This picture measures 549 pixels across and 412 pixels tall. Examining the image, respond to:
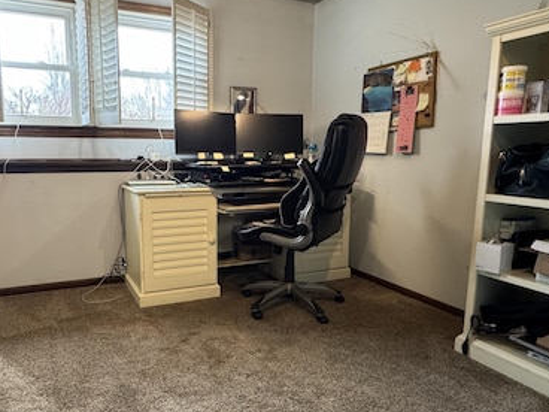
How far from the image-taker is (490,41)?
2.46m

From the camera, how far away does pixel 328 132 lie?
227cm

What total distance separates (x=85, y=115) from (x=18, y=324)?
56.1 inches

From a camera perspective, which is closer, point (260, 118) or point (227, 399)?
point (227, 399)

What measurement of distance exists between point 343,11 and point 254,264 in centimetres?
218

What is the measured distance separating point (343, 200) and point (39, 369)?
1.86m

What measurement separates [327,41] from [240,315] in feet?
8.02

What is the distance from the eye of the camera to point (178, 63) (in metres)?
2.97

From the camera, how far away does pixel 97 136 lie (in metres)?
2.94

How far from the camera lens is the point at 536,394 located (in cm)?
183

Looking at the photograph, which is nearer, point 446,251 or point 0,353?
point 0,353

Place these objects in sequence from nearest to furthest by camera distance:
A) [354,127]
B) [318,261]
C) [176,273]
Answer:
[354,127], [176,273], [318,261]

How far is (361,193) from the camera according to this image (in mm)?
3352

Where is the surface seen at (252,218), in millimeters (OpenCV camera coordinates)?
(-195, 110, 3348)

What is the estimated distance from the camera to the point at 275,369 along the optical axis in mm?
1924

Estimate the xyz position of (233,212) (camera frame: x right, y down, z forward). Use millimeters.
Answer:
(-292, 51, 2766)

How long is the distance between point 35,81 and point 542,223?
3.22 metres

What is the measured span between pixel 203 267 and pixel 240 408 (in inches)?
49.0

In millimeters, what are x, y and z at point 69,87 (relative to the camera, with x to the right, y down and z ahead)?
(-1498, -855, 2882)

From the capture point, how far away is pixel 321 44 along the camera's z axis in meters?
3.69

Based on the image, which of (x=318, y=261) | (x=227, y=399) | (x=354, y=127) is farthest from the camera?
(x=318, y=261)

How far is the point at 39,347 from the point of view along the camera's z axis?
203 centimetres

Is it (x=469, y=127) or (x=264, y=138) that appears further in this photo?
(x=264, y=138)
